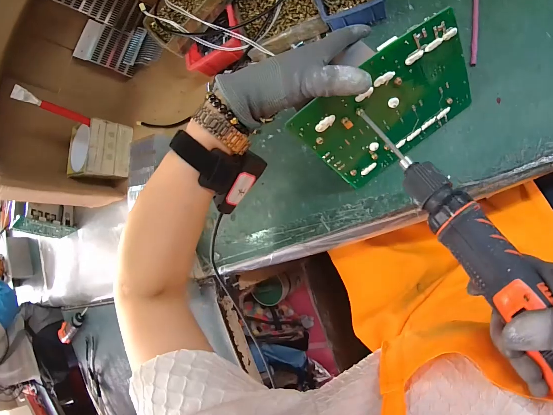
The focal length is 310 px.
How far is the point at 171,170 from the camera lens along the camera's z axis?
0.848ft

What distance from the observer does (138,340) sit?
24.6 cm

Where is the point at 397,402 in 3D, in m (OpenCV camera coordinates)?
(0.083, 0.153, 0.189)

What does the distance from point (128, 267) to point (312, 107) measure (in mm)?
220

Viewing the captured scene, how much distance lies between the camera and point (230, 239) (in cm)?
47.0

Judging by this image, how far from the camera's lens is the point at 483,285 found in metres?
0.169

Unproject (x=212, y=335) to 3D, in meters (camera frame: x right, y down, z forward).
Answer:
(-0.122, 0.221, 0.505)

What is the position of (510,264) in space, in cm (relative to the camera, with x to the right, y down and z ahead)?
(14.9, 4.0, 15.5)

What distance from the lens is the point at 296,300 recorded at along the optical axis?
2.771 ft

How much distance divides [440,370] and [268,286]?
0.521 metres

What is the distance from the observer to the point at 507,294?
0.149 meters

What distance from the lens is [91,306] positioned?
68.0cm

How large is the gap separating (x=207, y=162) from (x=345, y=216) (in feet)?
0.666

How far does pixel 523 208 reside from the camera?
0.401 meters

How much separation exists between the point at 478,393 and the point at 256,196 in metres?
0.370

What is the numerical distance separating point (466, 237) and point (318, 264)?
69.1 centimetres

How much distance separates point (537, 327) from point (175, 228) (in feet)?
0.908

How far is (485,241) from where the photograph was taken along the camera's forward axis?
0.169 m
